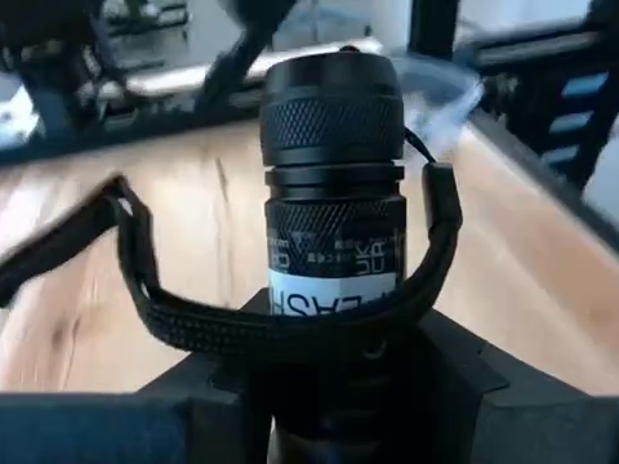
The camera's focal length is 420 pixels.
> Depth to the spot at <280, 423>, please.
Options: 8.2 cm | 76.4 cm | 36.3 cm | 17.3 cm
8.2 cm
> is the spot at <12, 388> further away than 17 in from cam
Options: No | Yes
No
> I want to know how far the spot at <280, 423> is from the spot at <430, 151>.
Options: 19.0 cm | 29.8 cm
29.8 cm
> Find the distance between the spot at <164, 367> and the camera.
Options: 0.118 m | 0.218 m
0.218 m
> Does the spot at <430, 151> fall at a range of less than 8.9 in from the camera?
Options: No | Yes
No
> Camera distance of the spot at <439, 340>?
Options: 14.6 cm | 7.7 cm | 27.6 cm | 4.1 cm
7.7 cm
